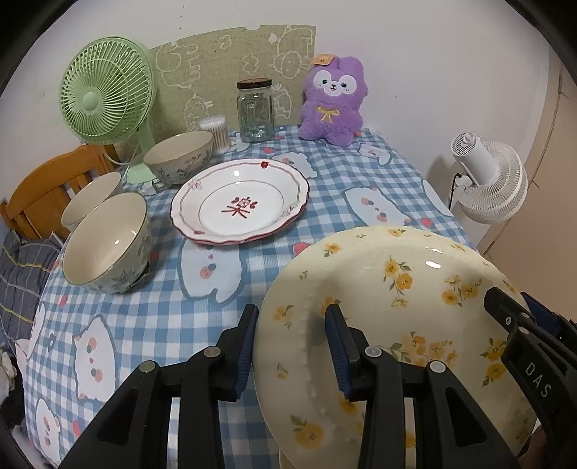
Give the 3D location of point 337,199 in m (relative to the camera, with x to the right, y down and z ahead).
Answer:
(0.066, -0.074, 0.300)

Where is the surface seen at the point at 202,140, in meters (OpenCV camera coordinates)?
(-0.153, -0.194, 0.329)

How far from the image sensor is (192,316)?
19.3 cm

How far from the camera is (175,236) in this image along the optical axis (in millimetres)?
258

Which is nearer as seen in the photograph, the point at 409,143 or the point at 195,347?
the point at 195,347

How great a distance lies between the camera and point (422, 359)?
11.4cm

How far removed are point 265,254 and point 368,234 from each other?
11.7 cm

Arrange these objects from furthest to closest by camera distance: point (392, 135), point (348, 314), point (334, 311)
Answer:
1. point (392, 135)
2. point (348, 314)
3. point (334, 311)

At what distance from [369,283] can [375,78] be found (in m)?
0.552

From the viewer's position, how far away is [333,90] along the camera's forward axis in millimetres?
356

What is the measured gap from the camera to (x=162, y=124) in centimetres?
42.9

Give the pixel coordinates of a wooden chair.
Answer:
[43, 191]

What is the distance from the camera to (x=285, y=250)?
242 millimetres

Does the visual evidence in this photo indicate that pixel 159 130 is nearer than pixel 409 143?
Yes

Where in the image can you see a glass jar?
[255, 108]

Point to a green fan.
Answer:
(104, 97)

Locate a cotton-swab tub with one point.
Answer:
[216, 133]

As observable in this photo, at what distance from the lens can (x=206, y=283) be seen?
216 millimetres

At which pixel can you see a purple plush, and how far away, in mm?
(333, 101), 364 mm

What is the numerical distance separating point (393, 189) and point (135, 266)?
1.220ft

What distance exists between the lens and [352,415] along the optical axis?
8.5 cm

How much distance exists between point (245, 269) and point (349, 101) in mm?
392
